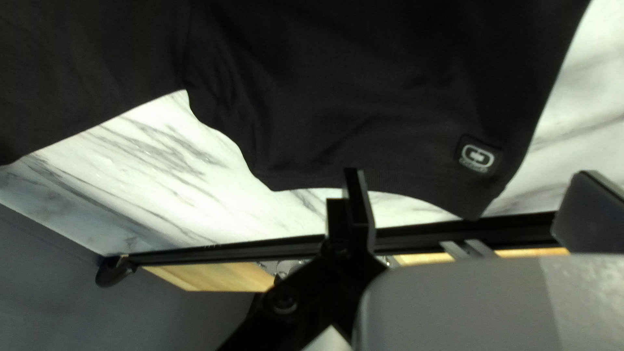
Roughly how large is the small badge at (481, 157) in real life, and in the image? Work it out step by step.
True span ≈ 2.3 cm
Edge pixels: (457, 146), (497, 165)
Apparent span = √((497 − 457)² + (165 − 146)²) = 44 px
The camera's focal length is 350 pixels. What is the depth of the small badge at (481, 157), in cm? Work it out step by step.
Depth = focal length × true span / apparent span = 350 × 2.3 / 44 = 18.3 cm
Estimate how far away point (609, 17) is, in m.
0.128
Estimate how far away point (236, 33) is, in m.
0.170
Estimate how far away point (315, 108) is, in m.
0.196
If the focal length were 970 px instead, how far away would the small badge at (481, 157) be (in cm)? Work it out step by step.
Depth = focal length × true span / apparent span = 970 × 2.3 / 44 = 50.7 cm
